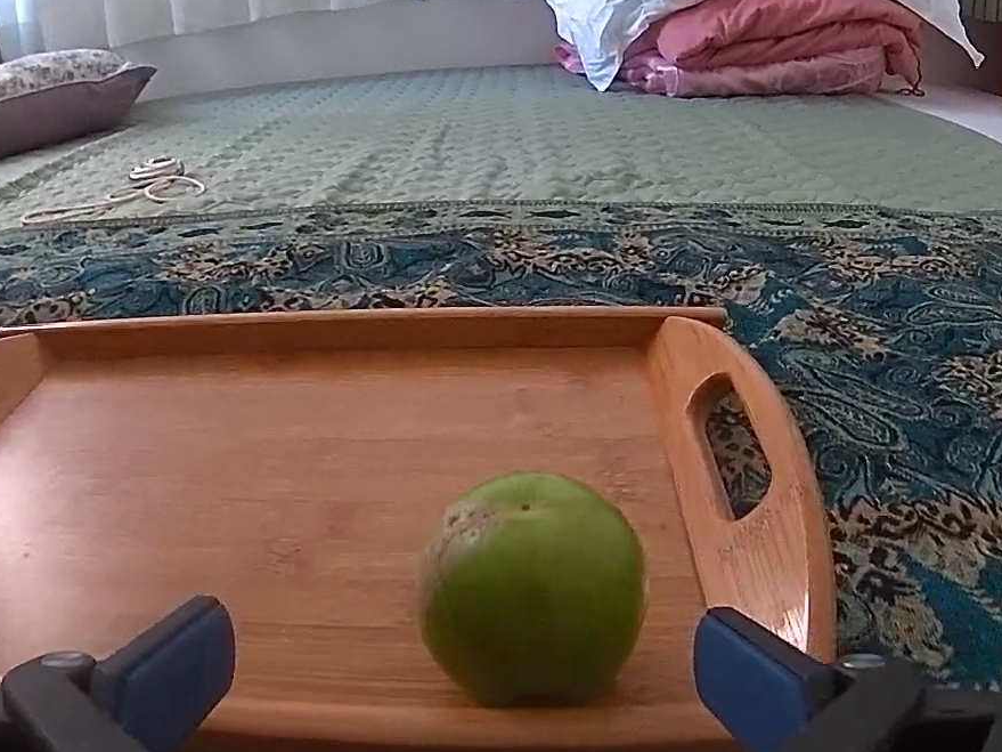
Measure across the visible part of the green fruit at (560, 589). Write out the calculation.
Actual span ≈ 5.3 cm
Opposite edges: (420, 589), (645, 589)
Span in the image = 645 - 420 = 225 px
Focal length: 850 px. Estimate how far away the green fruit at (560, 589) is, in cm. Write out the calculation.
Distance from the camera = focal length * actual span / span in the image = 850 * 5.3 / 225 = 20.0 cm
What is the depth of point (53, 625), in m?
0.241
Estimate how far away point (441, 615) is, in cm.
19.6
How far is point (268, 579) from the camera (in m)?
0.260
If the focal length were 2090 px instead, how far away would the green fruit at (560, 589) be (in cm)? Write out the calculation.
Distance from the camera = focal length * actual span / span in the image = 2090 * 5.3 / 225 = 49.2 cm
